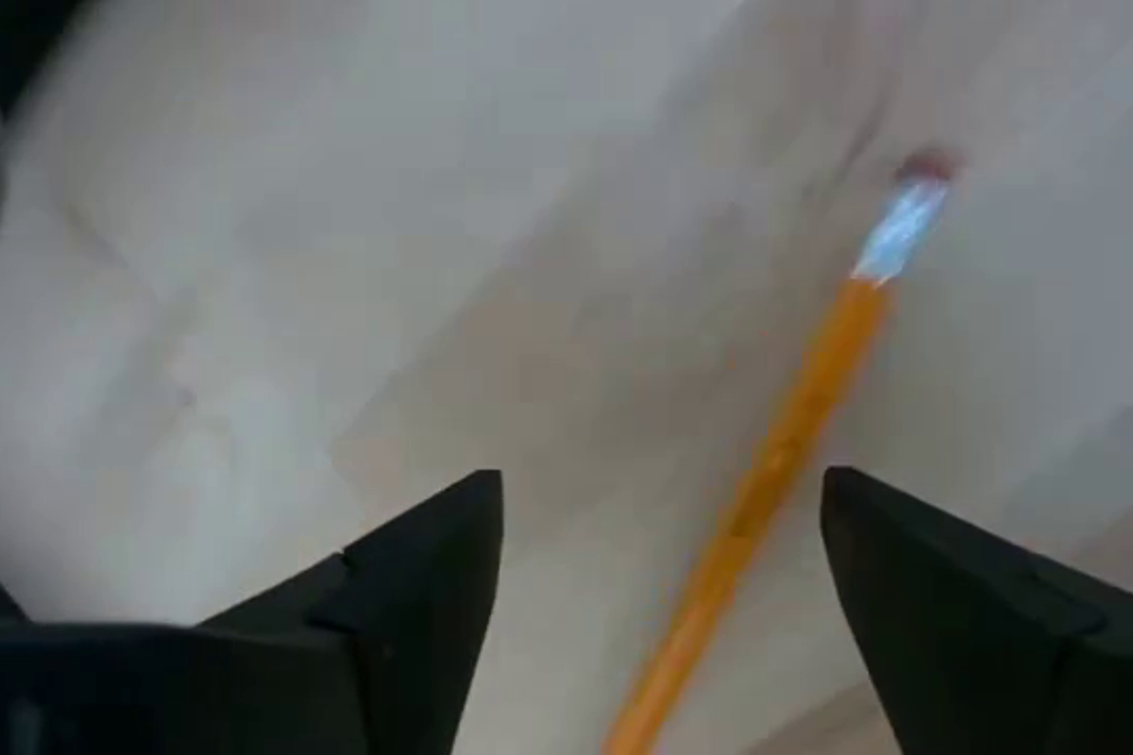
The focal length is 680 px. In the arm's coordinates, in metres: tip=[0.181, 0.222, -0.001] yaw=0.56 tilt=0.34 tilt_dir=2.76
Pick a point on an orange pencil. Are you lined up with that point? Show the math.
Orange pencil: pixel (771, 472)
Going straight down, the gripper lands at: (675, 485)
Offset right in the picture ≈ 0.016 m
Offset up in the picture ≈ 0.003 m
Picture right, in the arm's axes = (cos(yaw), sin(yaw)) = (cos(0.56), sin(0.56)) = (0.847, 0.531)
Picture up, in the arm's axes = (-sin(yaw), cos(yaw)) = (-0.531, 0.847)
Move = offset right × picture right + offset up × picture up = 0.016 × (0.847, 0.531) + 0.003 × (-0.531, 0.847) = (0.012, 0.011) m
Target = tip + move = (0.181, 0.222) + (0.012, 0.011) = (0.193, 0.233) m
Length of the move = √(0.012² + 0.011²) = 0.016 m
Lined up (within 0.02 m)? 0.016 < 0.02, so yes
